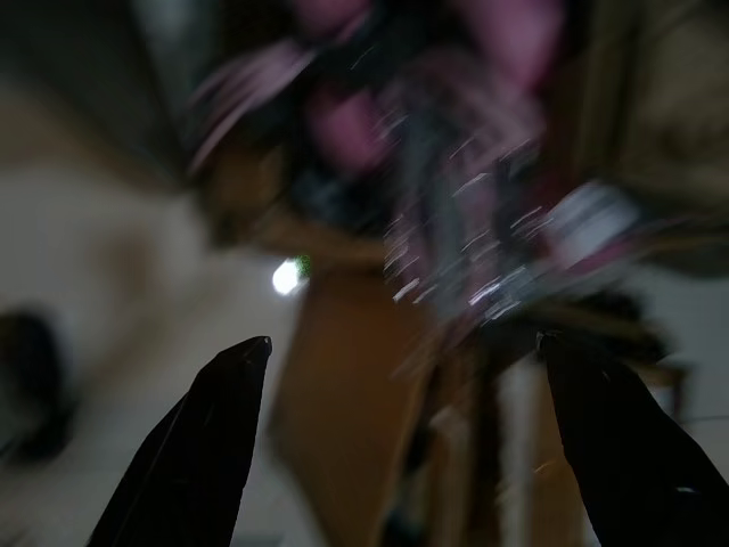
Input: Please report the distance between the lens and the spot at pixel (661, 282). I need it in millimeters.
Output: I'd say 806 mm.
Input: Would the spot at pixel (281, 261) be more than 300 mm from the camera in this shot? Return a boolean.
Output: True
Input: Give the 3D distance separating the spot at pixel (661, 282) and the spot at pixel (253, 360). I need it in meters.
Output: Just about 0.886 m.
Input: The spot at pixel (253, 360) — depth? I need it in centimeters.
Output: Roughly 10.2 cm from the viewpoint.
